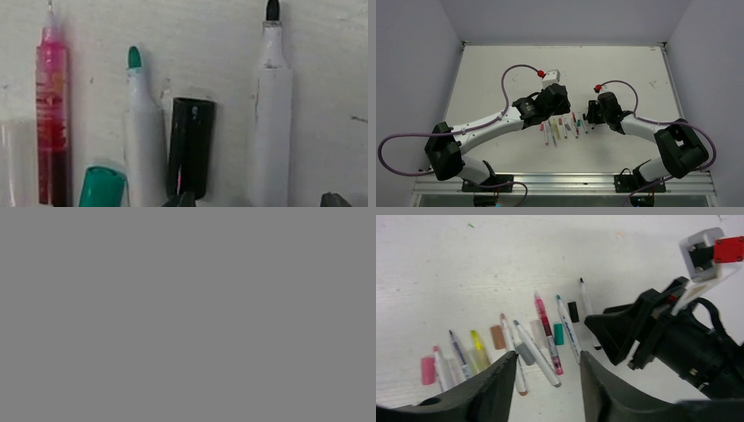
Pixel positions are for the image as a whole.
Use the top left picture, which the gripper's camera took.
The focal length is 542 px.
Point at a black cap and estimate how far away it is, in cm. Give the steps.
Position in the image: (188, 146)
Edge pixels: (169, 147), (211, 150)
Apparent size = √((211 − 169)² + (150 − 147)²) = 42 px
Real size ≈ 1.3 cm
Depth = focal length × real size / apparent size = 542 × 1.3 / 42 = 16.8 cm
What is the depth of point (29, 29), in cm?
17.9
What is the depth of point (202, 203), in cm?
17.1
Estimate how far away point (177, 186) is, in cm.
16.7
